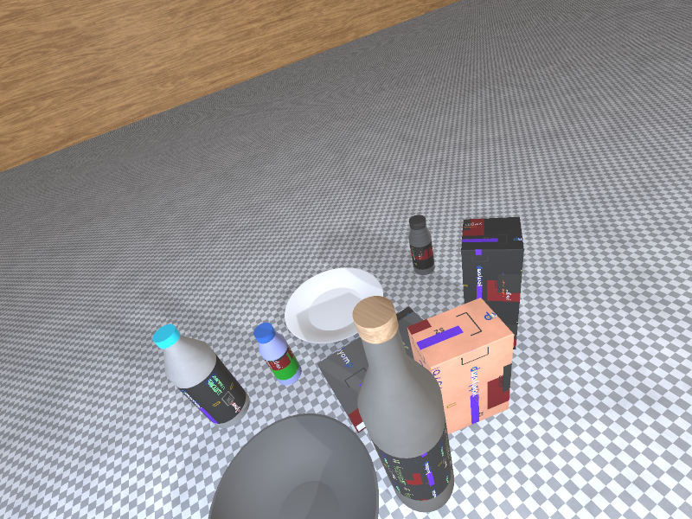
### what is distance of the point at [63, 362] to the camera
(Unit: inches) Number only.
30

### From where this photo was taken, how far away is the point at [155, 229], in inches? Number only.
47

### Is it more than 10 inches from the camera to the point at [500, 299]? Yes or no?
Yes.

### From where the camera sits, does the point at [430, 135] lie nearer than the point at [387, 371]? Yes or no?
No.

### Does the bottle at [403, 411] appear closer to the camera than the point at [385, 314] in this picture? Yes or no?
No.

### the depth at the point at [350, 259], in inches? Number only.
31

